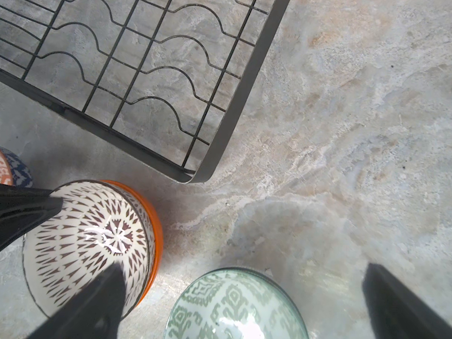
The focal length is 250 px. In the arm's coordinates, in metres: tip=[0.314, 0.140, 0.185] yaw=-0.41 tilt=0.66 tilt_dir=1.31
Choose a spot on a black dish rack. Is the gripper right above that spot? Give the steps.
Black dish rack: pixel (137, 52)
Going straight down, the gripper lands at: (262, 216)
Offset right in the image ≈ -0.144 m
Offset up in the image ≈ 0.175 m
Image right, in the arm's axes = (cos(yaw), sin(yaw)) = (cos(-0.41), sin(-0.41)) = (0.917, -0.399)
Image up, in the arm's axes = (-sin(yaw), cos(yaw)) = (0.399, 0.917)
Move = offset right × image right + offset up × image up = -0.144 × (0.917, -0.399) + 0.175 × (0.399, 0.917) = (-0.062, 0.218) m
Target = tip + move = (0.314, 0.140) + (-0.062, 0.218) = (0.252, 0.358) m
Distance to move = √((-0.062)² + 0.218²) = 0.227 m
Lined up (within 0.02 m)? 0.227 ≥ 0.02, so no
